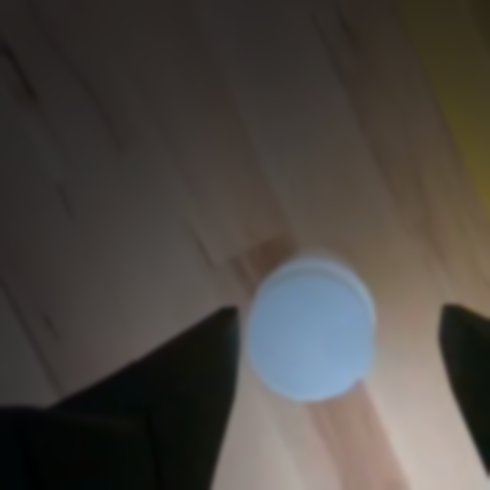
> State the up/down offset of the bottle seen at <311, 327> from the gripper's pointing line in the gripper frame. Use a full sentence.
In the gripper frame, the vertical correction needed to align with the bottle seen at <311, 327> is 0.005 m down.
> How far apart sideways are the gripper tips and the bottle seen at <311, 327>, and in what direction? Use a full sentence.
The off-center distance of the bottle seen at <311, 327> from the gripper centerline is 0.008 m to the left.
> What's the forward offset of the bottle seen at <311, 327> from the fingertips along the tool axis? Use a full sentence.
The axial distance from the jaws to the bottle seen at <311, 327> is 0.009 m.
